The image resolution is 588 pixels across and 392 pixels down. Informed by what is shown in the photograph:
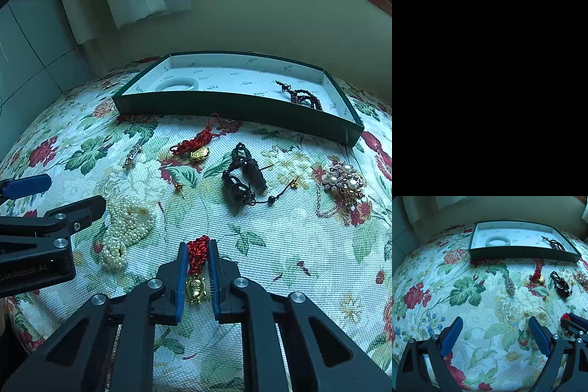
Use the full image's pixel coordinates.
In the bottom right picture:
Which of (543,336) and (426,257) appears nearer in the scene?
(543,336)

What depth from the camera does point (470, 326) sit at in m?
0.140

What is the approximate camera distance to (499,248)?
178 millimetres

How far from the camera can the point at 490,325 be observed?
0.454 ft

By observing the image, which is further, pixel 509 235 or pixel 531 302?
pixel 509 235

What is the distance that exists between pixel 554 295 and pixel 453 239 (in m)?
0.372

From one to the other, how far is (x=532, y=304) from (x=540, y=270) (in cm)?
7.8

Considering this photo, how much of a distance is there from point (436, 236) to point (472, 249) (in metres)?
0.406

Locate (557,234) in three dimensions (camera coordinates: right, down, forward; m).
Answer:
(0.272, -0.250, 0.247)

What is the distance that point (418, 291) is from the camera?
7.29 inches

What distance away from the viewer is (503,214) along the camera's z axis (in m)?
0.399

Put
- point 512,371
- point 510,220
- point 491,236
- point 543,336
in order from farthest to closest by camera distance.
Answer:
point 510,220 → point 491,236 → point 512,371 → point 543,336

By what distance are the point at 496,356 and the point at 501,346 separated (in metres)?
0.018

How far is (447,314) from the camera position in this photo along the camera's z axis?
0.152 m

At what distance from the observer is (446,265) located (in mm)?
215

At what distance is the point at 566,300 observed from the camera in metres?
0.141

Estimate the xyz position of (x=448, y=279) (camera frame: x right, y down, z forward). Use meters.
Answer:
(-0.092, -0.032, 0.191)
